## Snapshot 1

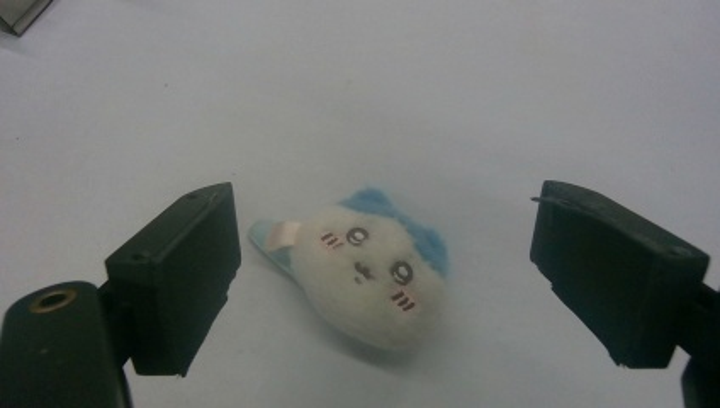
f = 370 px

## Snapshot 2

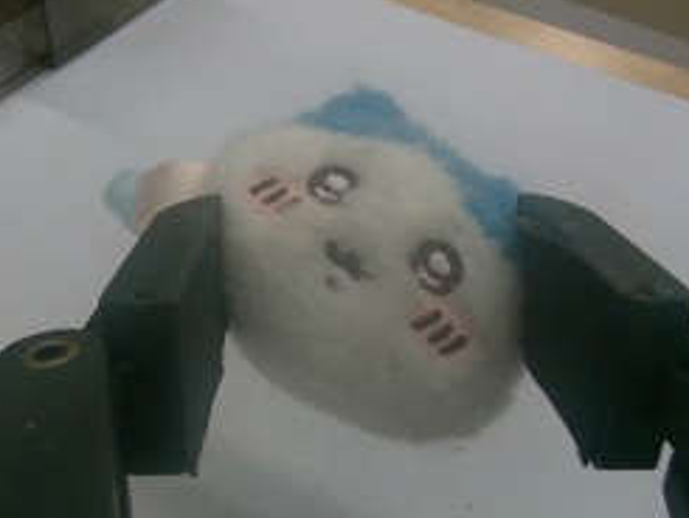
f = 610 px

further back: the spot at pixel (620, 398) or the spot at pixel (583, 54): the spot at pixel (583, 54)
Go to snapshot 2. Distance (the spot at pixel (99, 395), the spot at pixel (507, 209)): 6.6 centimetres
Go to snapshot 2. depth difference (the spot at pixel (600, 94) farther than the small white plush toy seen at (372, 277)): 28.4 centimetres
